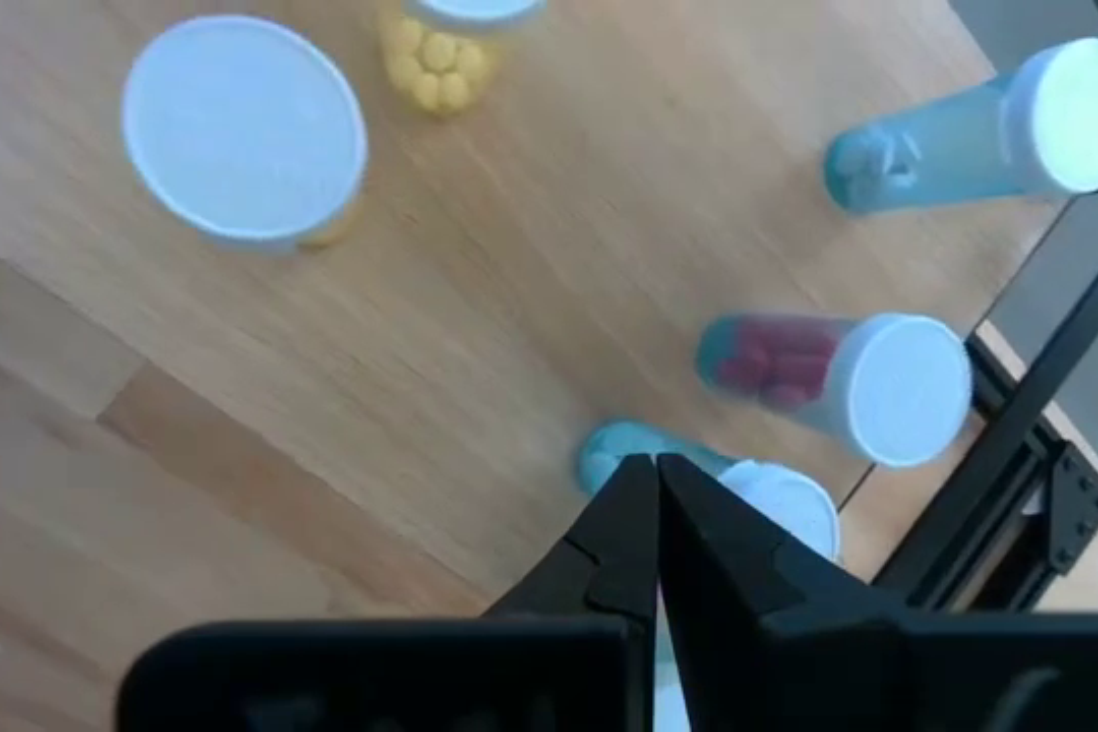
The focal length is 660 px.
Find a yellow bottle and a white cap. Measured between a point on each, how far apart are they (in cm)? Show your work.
Yellow bottle: at (450, 31), depth ≈ 8.7 cm
White cap: at (242, 112), depth ≈ 7.7 cm
Difference in the image plane ≈ 2.7 cm
Depth difference = 8.7 - 7.7 = 1.0 cm
Distance = sqrt(difference in the image plane^2 + depth difference^2) = sqrt(2.7^2 + 1.0^2) = 2.9 cm
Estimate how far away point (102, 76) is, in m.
0.123
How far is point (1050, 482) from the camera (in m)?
0.394
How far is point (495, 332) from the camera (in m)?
0.151
